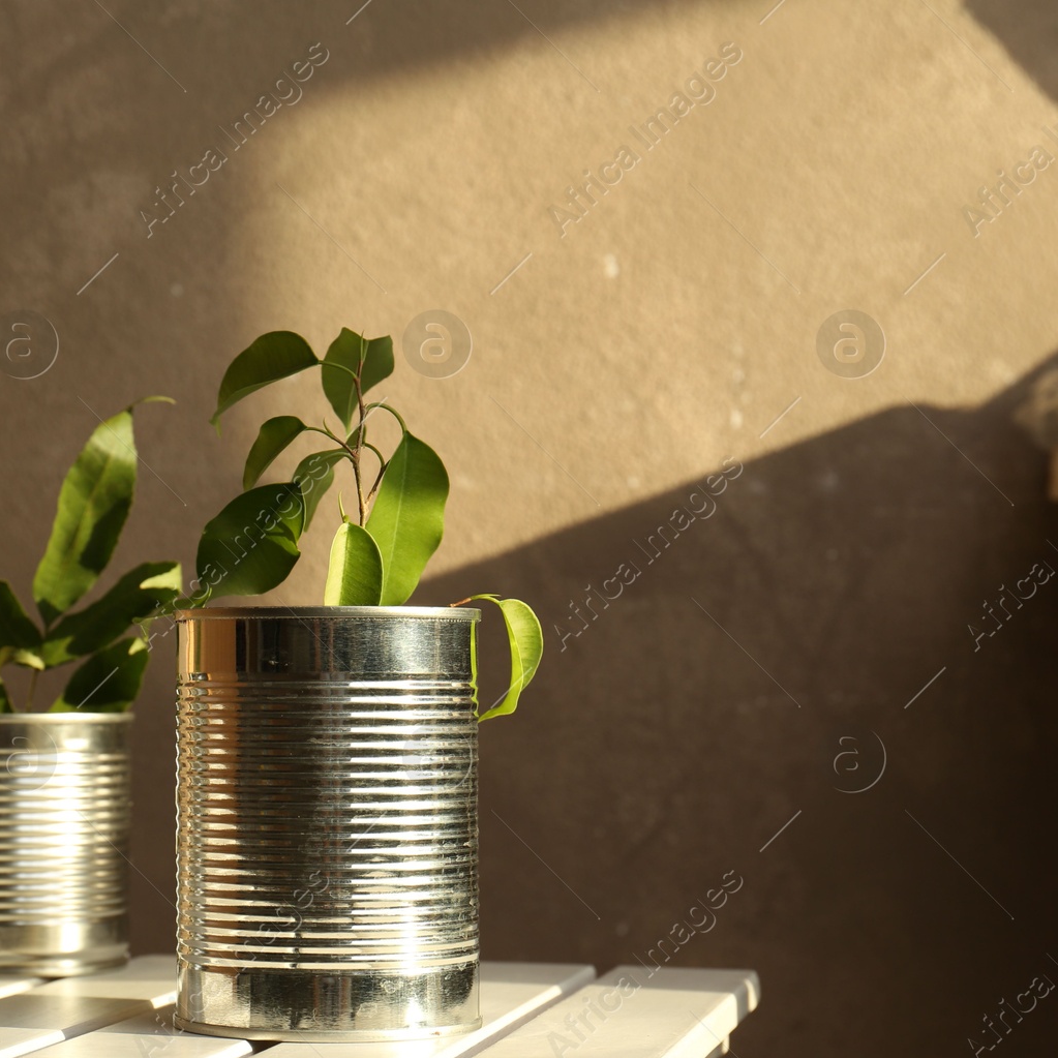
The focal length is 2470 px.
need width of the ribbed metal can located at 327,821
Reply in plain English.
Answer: I'd estimate 3.2 in.
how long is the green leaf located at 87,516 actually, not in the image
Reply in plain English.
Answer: Approximately 3.0 in.
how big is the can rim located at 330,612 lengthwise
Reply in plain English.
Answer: I'd put the can rim located at 330,612 at 3.3 in.
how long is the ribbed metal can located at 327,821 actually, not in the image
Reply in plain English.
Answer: It's 4.6 in long.
